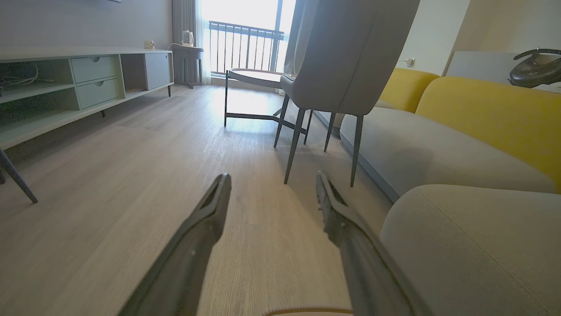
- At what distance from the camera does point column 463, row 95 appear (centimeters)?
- ~140.0 cm
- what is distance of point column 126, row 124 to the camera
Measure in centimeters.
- ~159.8 cm
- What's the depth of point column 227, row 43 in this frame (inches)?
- ~135.1 in
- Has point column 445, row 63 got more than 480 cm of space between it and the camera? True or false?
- false
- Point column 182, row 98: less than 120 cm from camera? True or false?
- false
